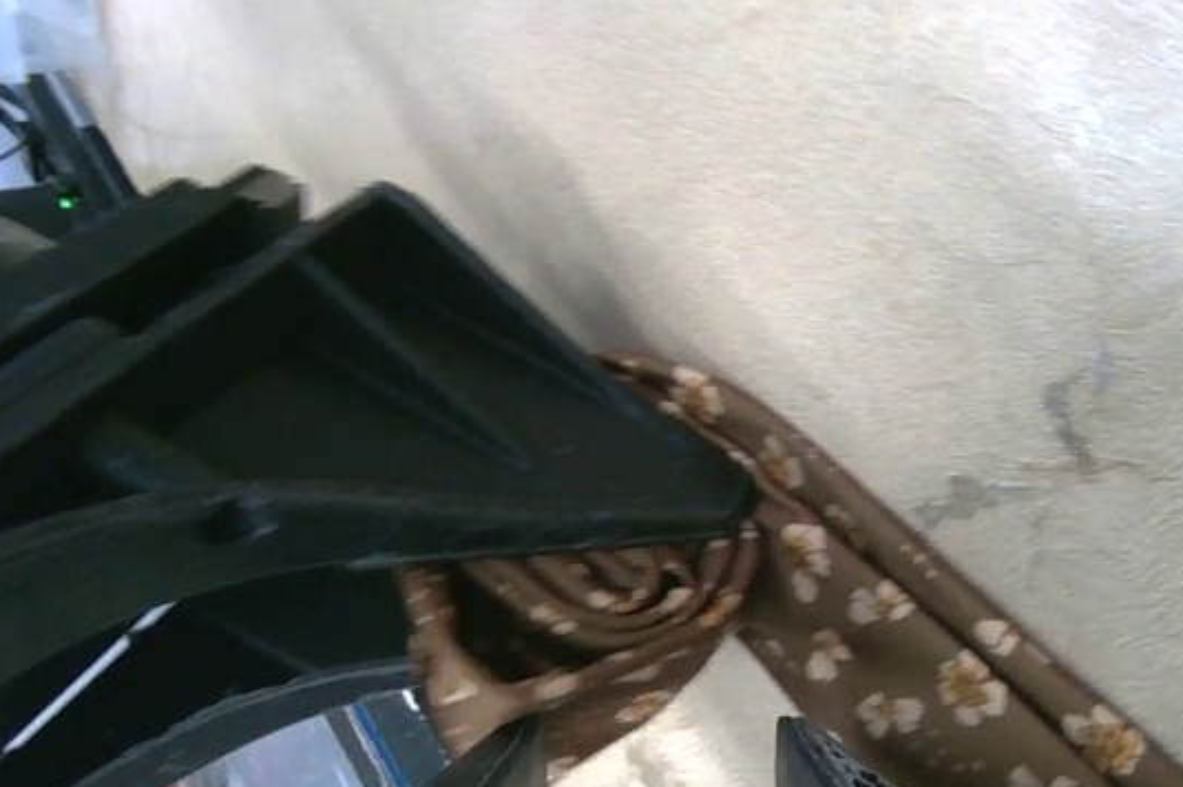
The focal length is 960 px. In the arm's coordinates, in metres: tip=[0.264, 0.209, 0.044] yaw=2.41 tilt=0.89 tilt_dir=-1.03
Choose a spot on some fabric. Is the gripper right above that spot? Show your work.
Fabric: at (569, 639)
Going straight down, the gripper lands at: (795, 639)
Gap right in the picture ≈ -0.015 m
Gap up in the picture ≈ 0.009 m
Picture right, in the arm's axes = (cos(yaw), sin(yaw)) = (cos(2.41), sin(2.41)) = (-0.744, 0.668)
Picture up, in the arm's axes = (-sin(yaw), cos(yaw)) = (-0.668, -0.744)
Move = gap right × picture right + gap up × picture up = -0.015 × (-0.744, 0.668) + 0.009 × (-0.668, -0.744) = (0.005, -0.017) m
Target = tip + move = (0.264, 0.209) + (0.005, -0.017) = (0.269, 0.192) m
Distance to move = √(0.005² + (-0.017)²) = 0.018 m
Lined up (within 0.02 m)? 0.018 < 0.02, so yes
